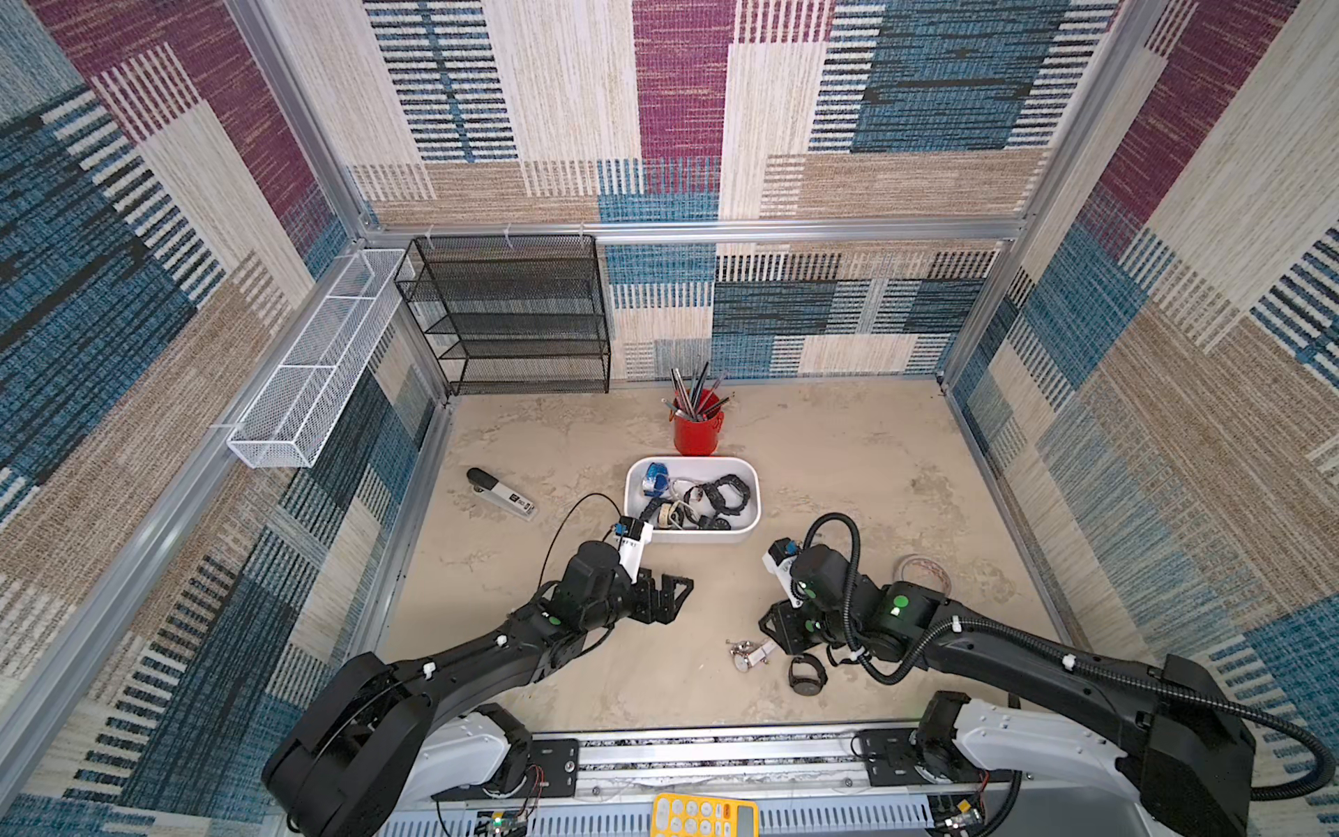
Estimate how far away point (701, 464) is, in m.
1.011
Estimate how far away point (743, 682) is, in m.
0.824
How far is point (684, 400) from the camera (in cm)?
104.9
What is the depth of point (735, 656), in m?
0.834
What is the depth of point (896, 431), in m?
1.147
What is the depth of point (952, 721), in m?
0.654
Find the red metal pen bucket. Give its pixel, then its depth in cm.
(697, 413), 106.8 cm
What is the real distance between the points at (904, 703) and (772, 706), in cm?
20.2
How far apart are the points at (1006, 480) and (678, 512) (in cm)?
67.4
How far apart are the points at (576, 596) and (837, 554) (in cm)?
32.4
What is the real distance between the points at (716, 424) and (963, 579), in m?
0.519
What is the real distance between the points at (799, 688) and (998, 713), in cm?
27.1
